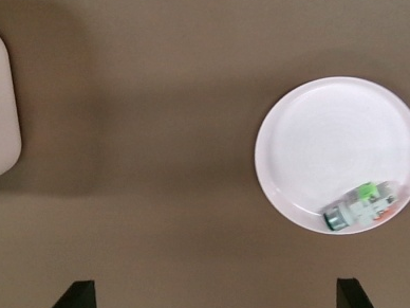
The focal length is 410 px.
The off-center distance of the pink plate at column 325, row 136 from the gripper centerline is 108 millimeters right.
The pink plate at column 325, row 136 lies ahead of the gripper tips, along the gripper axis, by 307 millimeters.
